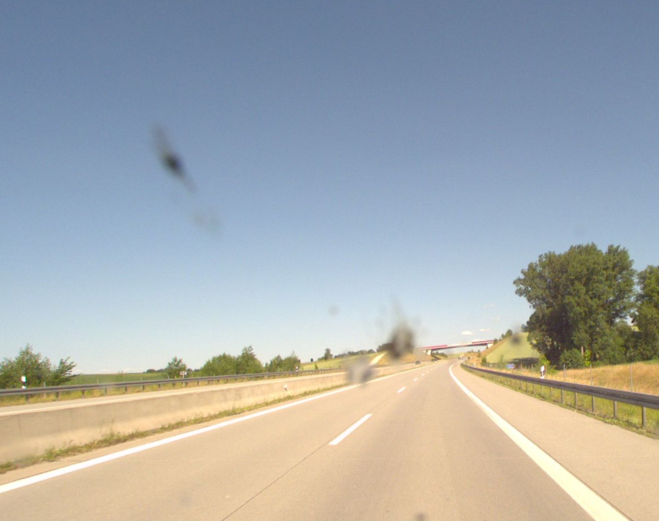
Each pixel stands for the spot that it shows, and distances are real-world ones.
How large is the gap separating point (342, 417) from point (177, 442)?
5.29m

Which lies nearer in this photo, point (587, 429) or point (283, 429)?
point (587, 429)

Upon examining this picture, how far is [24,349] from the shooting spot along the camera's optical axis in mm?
36684

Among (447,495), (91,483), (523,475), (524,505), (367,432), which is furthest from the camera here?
(367,432)

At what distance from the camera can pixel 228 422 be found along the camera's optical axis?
1447cm

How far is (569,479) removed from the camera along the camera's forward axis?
604 centimetres

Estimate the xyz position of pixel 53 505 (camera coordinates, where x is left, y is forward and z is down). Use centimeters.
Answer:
(305, 627, 275)

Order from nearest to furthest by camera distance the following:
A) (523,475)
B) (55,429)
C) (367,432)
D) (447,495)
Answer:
1. (447,495)
2. (523,475)
3. (55,429)
4. (367,432)

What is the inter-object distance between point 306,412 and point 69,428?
302 inches

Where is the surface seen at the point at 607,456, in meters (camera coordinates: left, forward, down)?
(-4.38, 7.40, 2.99)

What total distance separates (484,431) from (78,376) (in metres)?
34.3

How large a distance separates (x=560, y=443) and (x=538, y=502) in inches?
167

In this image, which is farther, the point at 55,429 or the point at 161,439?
the point at 161,439

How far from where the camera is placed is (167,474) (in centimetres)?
763

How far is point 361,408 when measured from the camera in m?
17.8

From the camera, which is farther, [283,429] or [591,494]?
[283,429]

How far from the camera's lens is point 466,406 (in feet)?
56.7

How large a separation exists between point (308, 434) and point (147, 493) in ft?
17.5

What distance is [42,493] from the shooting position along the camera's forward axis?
22.6ft

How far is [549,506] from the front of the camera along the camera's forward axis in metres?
4.85

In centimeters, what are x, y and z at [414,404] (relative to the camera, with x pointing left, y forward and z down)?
(-312, 1860, 513)

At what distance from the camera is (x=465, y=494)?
5.57 m

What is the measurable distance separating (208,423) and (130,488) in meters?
7.97
